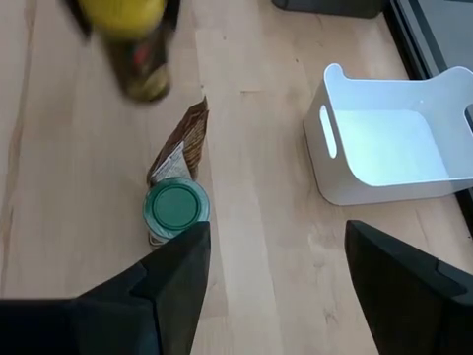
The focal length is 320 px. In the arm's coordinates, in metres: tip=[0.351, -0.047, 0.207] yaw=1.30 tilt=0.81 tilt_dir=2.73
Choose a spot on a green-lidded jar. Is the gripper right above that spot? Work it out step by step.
Green-lidded jar: pixel (177, 200)
Spot straight below the gripper: (222, 294)
Offset right in the picture ≈ -0.042 m
Offset up in the picture ≈ 0.048 m
Picture right, in the arm's axes = (cos(yaw), sin(yaw)) = (cos(1.30), sin(1.30)) = (0.267, 0.964)
Picture up, in the arm's axes = (-sin(yaw), cos(yaw)) = (-0.964, 0.267)
Move = offset right × picture right + offset up × picture up = -0.042 × (0.267, 0.964) + 0.048 × (-0.964, 0.267) = (-0.057, -0.028) m
Target = tip + move = (0.351, -0.047) + (-0.057, -0.028) = (0.294, -0.075) m
Length of the move = √((-0.057)² + (-0.028)²) = 0.064 m
Lined up (within 0.02 m)? 0.064 ≥ 0.02, so no
